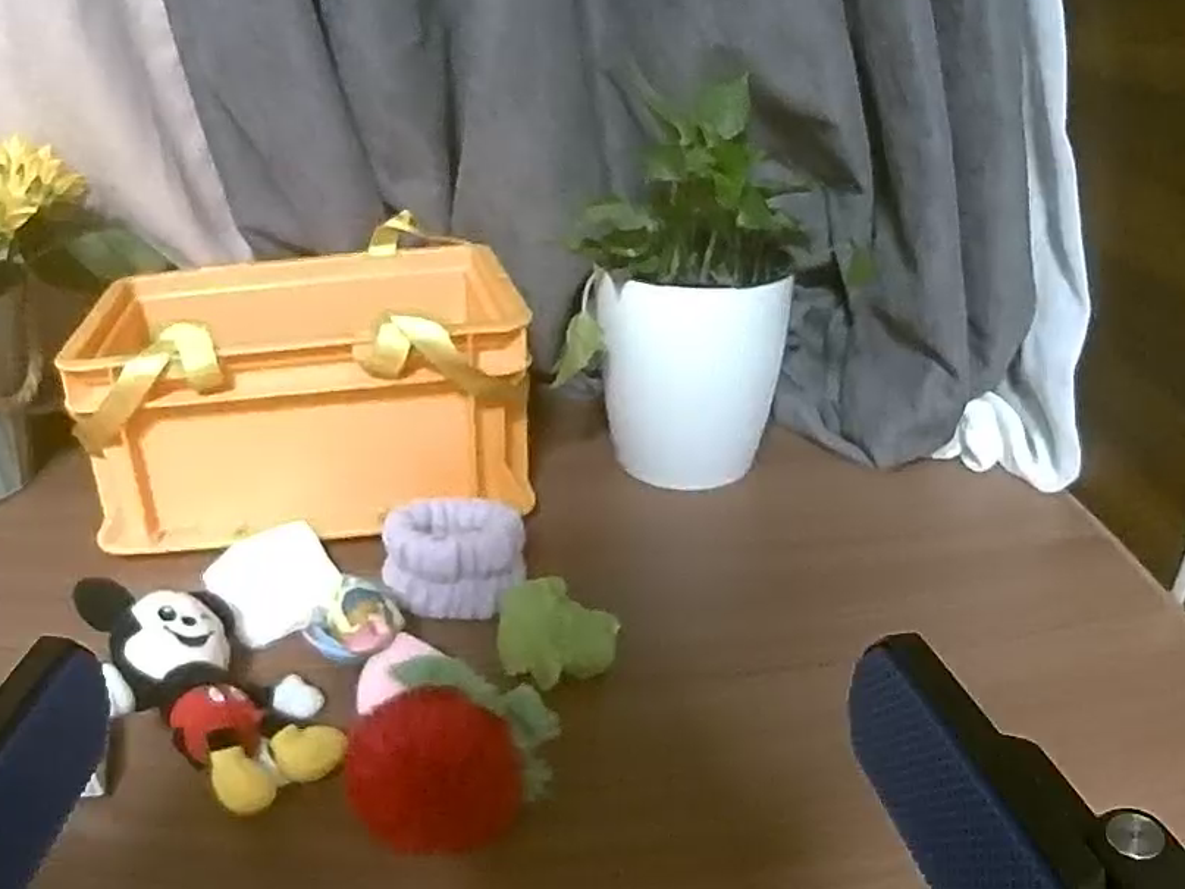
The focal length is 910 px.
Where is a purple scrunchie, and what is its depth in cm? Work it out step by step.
Pixel: (457, 556)
Opposite edges: (382, 560), (524, 560)
Size in the image = 524 - 382 = 142 px
Actual size: about 7.9 cm
Distance from the camera = focal length * actual size / size in the image = 910 * 7.9 / 142 = 50.6 cm
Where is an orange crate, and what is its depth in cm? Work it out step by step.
Pixel: (303, 409)
Opposite edges: (73, 430), (530, 370)
Size in the image = sqrt((530 - 73)^2 + (430 - 370)^2) = 461 px
Actual size: about 28.0 cm
Distance from the camera = focal length * actual size / size in the image = 910 * 28.0 / 461 = 55.3 cm
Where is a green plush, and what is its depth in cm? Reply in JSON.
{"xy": [560, 629], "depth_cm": 43.3}
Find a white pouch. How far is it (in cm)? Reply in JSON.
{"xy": [276, 578], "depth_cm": 52.1}
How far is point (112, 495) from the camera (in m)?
0.553
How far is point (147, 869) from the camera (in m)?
0.335
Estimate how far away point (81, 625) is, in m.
0.495
